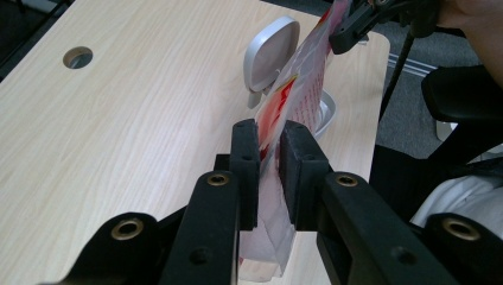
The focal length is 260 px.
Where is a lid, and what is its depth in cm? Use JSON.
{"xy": [273, 44], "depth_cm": 25.5}
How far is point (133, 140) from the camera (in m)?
0.39
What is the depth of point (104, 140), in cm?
38.3
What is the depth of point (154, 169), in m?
0.37
